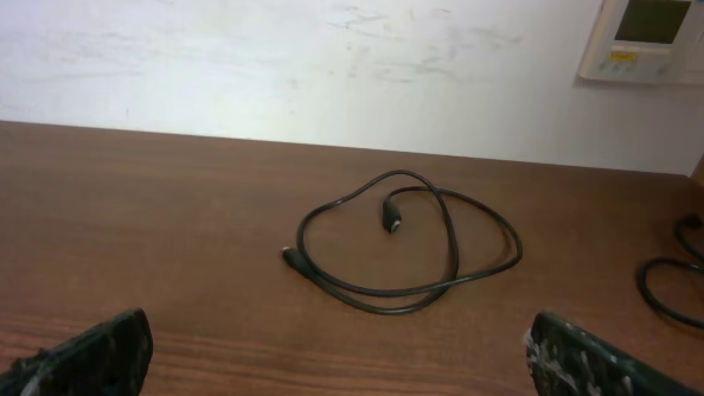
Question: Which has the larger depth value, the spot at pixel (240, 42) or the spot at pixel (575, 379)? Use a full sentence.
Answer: Of the spot at pixel (240, 42) and the spot at pixel (575, 379), the more distant from the viewpoint is the spot at pixel (240, 42).

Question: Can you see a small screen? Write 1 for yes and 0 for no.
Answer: 1

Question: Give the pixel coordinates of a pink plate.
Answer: I can't tell, because I don't see any pink plate.

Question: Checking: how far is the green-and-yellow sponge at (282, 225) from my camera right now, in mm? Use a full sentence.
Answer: I can't see the green-and-yellow sponge here.

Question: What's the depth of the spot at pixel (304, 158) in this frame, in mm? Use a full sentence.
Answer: From the lens, the spot at pixel (304, 158) is about 581 millimetres away.

